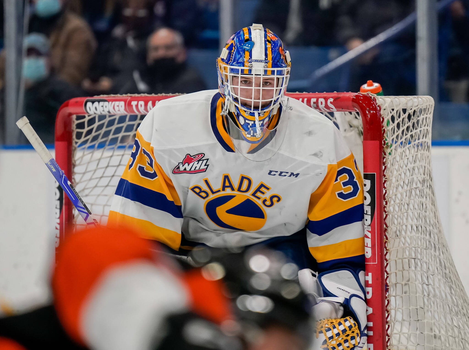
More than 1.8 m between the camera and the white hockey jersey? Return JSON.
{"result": true}
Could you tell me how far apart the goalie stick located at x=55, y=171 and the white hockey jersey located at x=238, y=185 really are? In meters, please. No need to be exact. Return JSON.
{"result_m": 0.7}
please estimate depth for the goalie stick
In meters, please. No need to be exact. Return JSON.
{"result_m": 3.0}
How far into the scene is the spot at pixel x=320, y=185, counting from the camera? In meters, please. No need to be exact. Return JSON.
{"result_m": 2.8}
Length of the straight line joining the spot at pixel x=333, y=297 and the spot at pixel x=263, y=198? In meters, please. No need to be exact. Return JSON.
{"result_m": 0.4}
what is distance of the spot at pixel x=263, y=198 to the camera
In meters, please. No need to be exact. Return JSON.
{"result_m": 2.8}
